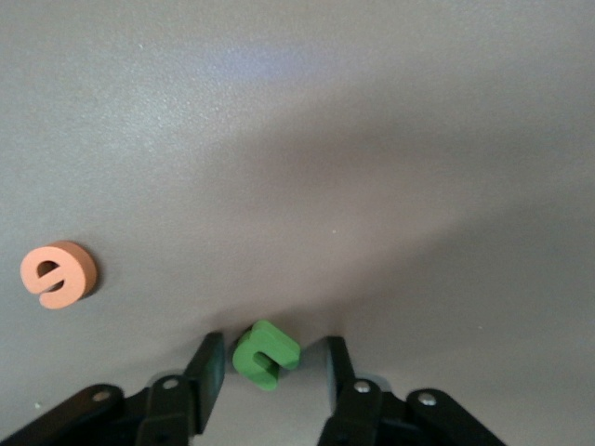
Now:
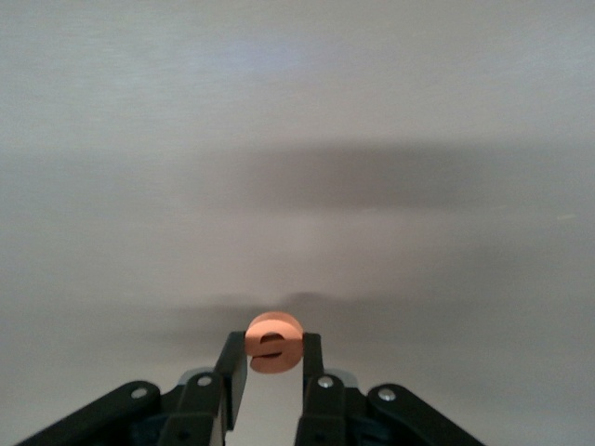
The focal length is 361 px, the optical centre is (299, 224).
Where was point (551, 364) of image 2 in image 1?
[496, 176]
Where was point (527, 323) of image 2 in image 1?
[432, 128]
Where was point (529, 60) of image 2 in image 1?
out of view
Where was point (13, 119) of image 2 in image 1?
out of view
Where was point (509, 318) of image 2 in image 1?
[403, 129]
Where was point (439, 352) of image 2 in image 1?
[332, 214]
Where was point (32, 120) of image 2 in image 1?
out of view
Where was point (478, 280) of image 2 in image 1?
[332, 89]
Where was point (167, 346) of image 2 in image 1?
[7, 322]
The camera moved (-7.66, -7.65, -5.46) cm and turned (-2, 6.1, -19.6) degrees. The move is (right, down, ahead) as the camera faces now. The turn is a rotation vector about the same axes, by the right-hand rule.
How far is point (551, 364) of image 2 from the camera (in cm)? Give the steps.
In image 1: (496, 176)
Lens distortion: small
Without the rotation = (496, 176) rotated by (2, -6.1, 19.6) degrees = (456, 225)
Shift in y = 225 - 364 = -139 px
Pixels from centre = 225 - 224 = 1 px
Depth = (focal length × move down - pixels from centre × move ahead) / shift = (361 × (-7.65) - 1 × (-5.46)) / (-139) = (-2761.65 - (-5.46)) / (-139) = -2756.19 / (-139) = 19.8 cm
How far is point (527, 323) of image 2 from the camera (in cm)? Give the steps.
In image 1: (432, 128)
Lens distortion: small
Without the rotation = (432, 128) rotated by (2, -6.1, 19.6) degrees = (417, 161)
Shift in y = 161 - 323 = -162 px
Pixels from centre = 161 - 224 = -63 px
Depth = (focal length × move down - pixels from centre × move ahead) / shift = (361 × (-7.65) - (-63) × (-5.46)) / (-162) = (-2761.65 - 343.98) / (-162) = -3105.63 / (-162) = 19.2 cm
